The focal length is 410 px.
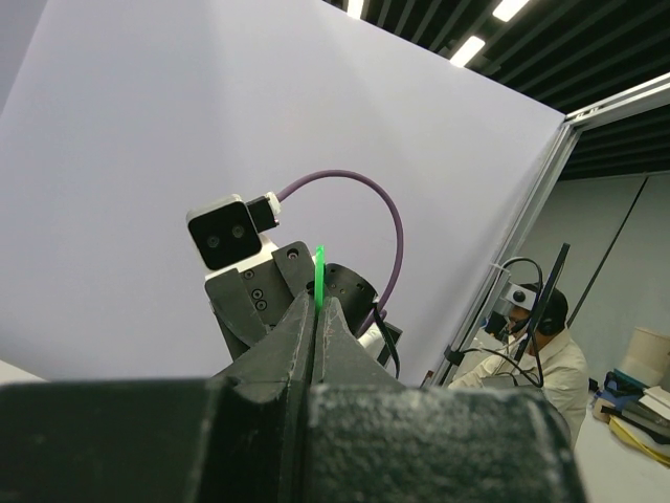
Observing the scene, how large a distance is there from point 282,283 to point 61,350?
0.822 m

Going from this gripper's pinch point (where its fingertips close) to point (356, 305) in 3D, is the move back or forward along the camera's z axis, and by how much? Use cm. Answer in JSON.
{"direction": "forward", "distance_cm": 19.0}

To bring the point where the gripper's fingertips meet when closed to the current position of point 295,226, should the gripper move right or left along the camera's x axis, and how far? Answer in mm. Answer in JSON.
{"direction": "left", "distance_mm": 70}

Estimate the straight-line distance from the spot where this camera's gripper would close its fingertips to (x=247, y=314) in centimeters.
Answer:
10.0

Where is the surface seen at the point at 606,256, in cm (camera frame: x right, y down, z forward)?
(240.3, 0.0, 357.4)

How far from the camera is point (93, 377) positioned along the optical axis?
33.83 inches

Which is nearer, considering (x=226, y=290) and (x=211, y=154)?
(x=226, y=290)

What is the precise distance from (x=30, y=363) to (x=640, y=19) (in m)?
3.097

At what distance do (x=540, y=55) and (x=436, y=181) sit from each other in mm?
2702

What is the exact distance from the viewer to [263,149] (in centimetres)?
82.0

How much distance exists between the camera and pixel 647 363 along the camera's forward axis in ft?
8.326

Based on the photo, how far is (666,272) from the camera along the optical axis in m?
2.974

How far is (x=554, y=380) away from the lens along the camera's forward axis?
5.007 feet

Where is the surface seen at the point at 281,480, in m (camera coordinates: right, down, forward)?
(-0.008, 0.036, 0.066)

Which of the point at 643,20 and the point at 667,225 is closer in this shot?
the point at 643,20

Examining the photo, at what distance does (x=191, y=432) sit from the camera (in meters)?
0.033

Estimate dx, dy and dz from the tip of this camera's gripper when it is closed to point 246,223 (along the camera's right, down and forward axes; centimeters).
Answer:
(-5.5, -4.0, 13.8)

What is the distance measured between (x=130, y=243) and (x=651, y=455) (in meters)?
2.662

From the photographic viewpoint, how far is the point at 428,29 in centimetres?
318.1

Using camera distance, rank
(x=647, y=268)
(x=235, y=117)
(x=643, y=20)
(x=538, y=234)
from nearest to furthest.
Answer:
(x=235, y=117)
(x=643, y=20)
(x=647, y=268)
(x=538, y=234)

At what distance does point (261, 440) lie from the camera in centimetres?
5.0

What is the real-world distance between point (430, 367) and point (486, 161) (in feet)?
1.425

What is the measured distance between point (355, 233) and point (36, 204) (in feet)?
2.147

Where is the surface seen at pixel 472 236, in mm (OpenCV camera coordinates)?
(284, -40, 835)

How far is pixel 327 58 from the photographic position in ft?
2.640

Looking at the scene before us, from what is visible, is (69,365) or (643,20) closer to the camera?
(69,365)

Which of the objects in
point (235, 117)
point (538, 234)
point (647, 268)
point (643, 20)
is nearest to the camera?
point (235, 117)
